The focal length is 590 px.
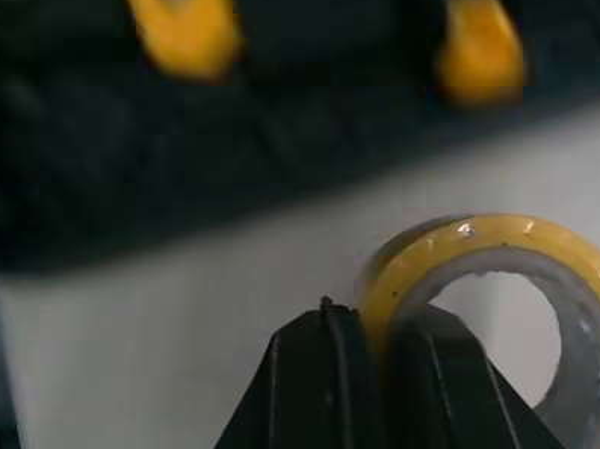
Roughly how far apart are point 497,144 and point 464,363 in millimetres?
88

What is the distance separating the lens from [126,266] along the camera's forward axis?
153 millimetres

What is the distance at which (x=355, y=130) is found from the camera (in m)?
0.149

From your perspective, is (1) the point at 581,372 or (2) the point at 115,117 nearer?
(1) the point at 581,372

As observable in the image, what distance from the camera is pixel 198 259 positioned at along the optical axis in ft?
0.494

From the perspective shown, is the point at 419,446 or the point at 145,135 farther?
the point at 145,135

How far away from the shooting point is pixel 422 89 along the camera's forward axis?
0.148m

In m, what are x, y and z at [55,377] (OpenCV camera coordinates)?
(-0.063, 0.039, 0.152)

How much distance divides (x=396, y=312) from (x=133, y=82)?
0.340 feet

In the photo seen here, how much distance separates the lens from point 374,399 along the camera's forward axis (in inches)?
2.61

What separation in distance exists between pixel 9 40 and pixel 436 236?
5.19 inches

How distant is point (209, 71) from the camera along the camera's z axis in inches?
6.06

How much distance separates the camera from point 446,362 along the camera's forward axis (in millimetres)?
71

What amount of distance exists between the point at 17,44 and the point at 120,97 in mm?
32

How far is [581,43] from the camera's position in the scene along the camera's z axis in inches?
5.74

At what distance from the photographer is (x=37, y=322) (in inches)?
6.09

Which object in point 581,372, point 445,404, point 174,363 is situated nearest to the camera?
point 445,404

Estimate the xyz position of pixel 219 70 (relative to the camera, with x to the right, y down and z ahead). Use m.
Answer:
(-0.020, -0.039, 0.154)

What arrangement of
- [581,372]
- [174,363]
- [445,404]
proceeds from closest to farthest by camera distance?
[445,404] < [581,372] < [174,363]

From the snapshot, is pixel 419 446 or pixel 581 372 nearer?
pixel 419 446

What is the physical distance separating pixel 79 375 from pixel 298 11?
107 millimetres

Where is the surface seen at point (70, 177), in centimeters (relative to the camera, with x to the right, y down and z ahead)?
(-5.8, -1.2, 15.5)

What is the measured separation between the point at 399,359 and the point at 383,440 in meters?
0.017
